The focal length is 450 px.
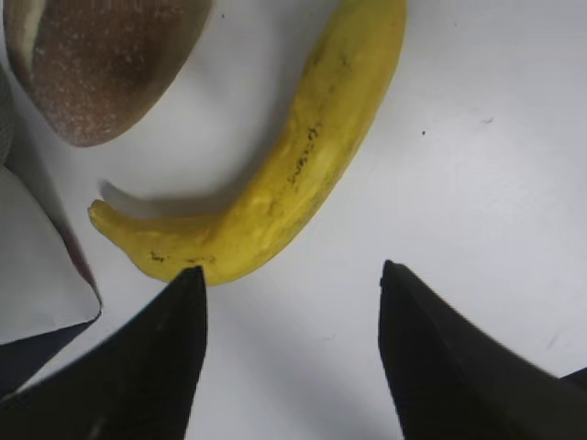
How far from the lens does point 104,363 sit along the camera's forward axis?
0.247ft

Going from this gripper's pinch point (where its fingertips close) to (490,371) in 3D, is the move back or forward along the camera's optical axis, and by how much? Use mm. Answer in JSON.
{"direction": "back", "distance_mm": 49}

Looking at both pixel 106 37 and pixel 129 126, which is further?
pixel 129 126

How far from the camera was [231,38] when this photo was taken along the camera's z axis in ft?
0.725

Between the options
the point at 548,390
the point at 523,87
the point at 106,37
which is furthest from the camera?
the point at 523,87

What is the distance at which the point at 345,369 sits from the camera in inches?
11.24

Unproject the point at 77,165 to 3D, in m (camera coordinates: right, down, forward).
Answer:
(-0.130, -0.023, 0.271)

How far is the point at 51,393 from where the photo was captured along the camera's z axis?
0.066 metres

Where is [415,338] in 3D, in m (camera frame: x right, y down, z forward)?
(0.024, 0.027, 0.092)

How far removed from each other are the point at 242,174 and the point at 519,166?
0.139m

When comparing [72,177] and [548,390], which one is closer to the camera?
[548,390]

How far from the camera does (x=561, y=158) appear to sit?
0.209m

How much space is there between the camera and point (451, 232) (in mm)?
234

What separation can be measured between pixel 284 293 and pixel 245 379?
0.262 ft

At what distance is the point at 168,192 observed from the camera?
26.4 centimetres

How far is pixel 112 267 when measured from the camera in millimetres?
296

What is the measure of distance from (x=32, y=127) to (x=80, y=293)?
0.340 ft

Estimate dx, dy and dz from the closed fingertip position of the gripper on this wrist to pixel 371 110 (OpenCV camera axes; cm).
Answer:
(3.4, -6.5, 7.3)

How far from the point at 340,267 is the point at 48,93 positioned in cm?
16.7

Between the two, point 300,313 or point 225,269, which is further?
point 300,313

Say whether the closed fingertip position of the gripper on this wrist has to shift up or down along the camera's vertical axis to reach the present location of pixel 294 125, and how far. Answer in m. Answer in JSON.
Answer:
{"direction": "up", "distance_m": 0.060}

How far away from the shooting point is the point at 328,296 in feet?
0.877

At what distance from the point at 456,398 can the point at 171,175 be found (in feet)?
0.711

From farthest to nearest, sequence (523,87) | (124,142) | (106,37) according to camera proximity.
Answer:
(124,142), (523,87), (106,37)

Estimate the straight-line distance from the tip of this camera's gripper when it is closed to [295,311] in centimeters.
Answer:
16.1

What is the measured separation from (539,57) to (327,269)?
14.8cm

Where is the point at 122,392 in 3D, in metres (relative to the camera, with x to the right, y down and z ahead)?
(-0.025, 0.028, 0.066)
